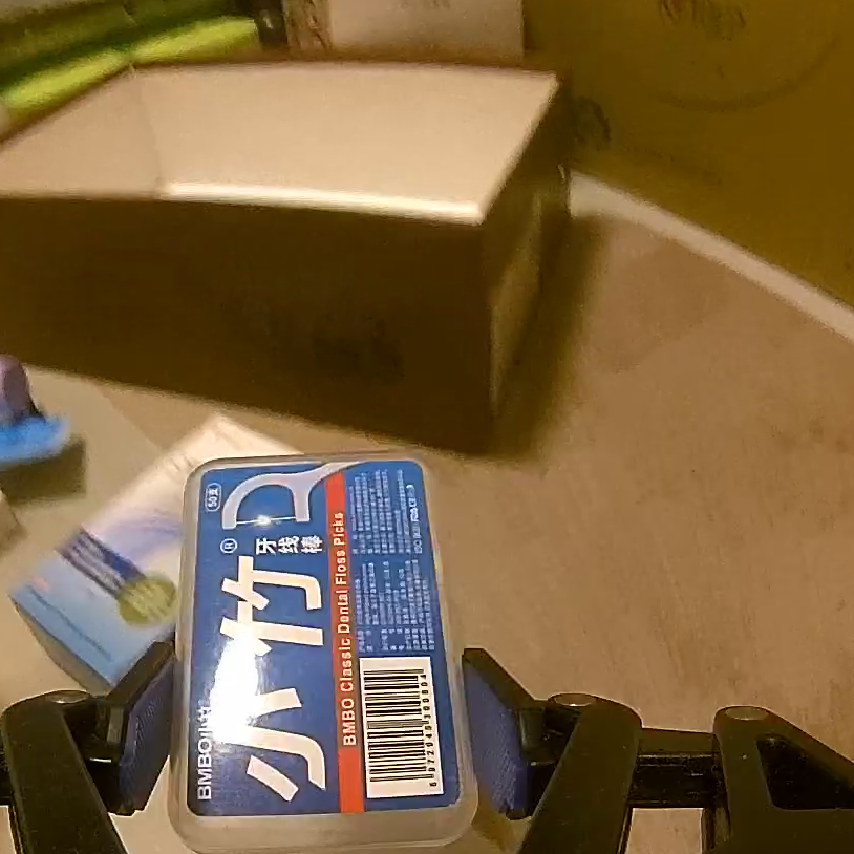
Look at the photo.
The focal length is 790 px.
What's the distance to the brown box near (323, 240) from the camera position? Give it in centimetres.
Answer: 30.3
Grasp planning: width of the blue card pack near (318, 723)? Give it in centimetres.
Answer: 4.6
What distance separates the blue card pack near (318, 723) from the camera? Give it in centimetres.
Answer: 12.1
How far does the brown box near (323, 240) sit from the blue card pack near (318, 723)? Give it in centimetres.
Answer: 22.6
